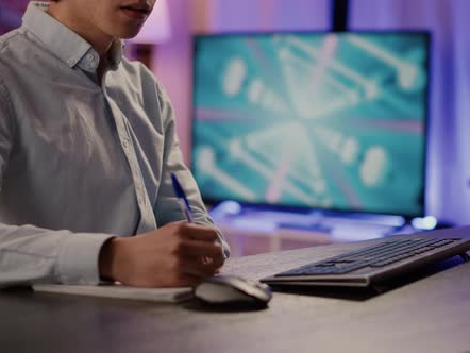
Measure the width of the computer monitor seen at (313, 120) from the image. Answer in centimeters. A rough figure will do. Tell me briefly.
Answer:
Measured across, the computer monitor seen at (313, 120) comes to 84cm.
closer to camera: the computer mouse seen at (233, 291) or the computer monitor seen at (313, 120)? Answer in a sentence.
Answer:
The nearer to the camera, of the computer mouse seen at (233, 291) and the computer monitor seen at (313, 120), is the computer mouse.
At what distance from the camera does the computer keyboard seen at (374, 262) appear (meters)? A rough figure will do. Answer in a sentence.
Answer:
The camera sees the computer keyboard seen at (374, 262) at a depth of 1.87m.
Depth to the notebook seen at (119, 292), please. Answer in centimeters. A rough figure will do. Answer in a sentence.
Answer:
Along the camera's viewing axis, the notebook seen at (119, 292) is 174cm out.
